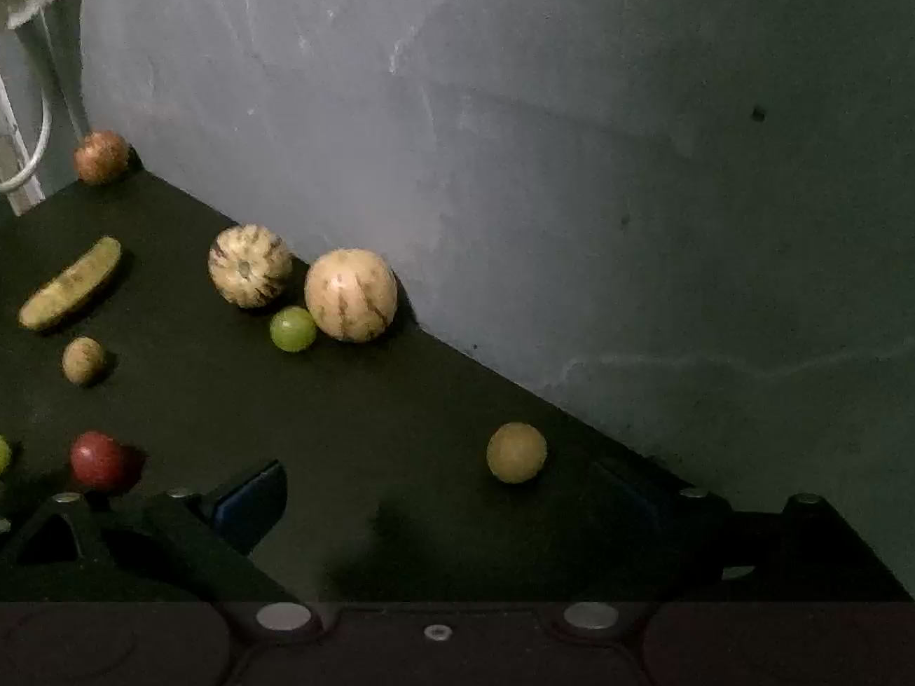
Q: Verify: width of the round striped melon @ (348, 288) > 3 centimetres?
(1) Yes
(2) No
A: (1)
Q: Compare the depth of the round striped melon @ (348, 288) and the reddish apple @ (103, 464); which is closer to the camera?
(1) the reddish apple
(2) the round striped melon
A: (1)
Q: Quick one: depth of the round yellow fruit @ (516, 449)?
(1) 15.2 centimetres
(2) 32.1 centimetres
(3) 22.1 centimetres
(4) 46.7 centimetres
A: (3)
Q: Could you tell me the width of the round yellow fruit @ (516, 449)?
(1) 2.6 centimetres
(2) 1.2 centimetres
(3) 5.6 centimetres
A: (1)
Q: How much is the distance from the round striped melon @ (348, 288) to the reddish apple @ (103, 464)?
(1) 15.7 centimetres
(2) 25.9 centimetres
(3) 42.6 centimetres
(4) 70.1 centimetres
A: (1)
